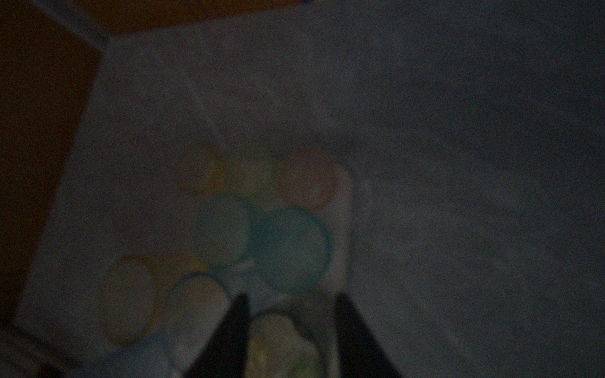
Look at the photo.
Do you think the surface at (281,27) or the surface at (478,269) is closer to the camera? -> surface at (478,269)
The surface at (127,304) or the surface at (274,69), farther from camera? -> surface at (274,69)
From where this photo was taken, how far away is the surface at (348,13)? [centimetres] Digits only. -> 39.1
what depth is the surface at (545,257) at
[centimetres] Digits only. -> 24.4
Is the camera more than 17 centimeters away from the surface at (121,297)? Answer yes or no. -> Yes.
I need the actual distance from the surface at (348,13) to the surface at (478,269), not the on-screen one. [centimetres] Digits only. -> 43.2
